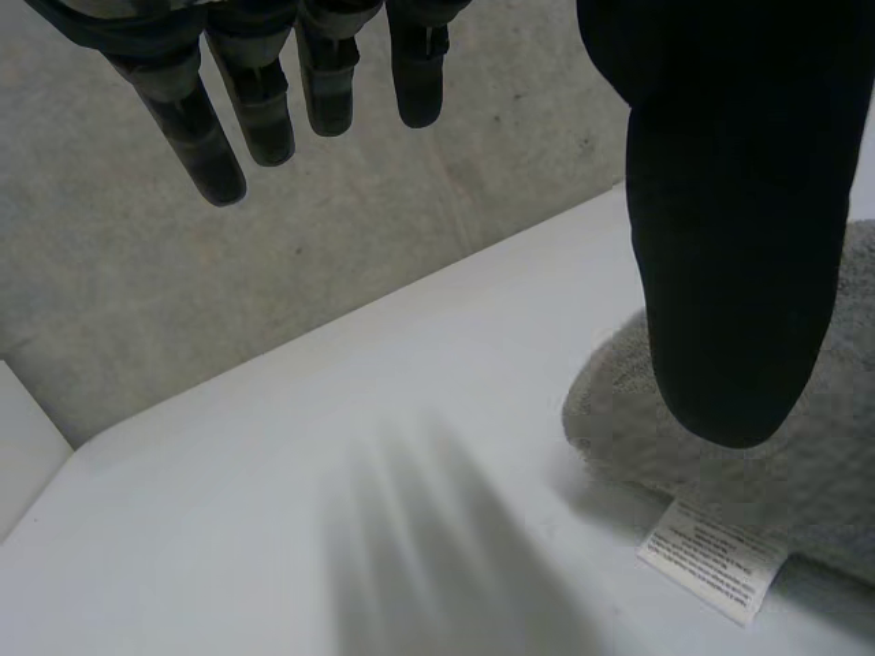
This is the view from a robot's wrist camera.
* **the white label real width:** 4.2 cm
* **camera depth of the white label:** 18.8 cm
